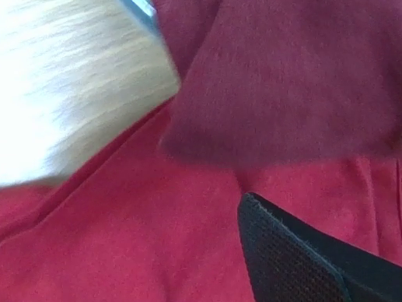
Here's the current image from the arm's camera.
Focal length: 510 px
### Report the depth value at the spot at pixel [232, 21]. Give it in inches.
4.8 in

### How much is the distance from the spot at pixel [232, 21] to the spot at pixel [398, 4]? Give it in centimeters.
3.8 cm

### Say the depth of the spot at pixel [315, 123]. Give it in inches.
5.4 in

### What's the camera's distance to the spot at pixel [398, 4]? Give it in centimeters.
12.6 cm

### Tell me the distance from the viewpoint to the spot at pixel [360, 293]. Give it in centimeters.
8.5 cm

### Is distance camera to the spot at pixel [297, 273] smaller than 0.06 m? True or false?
false

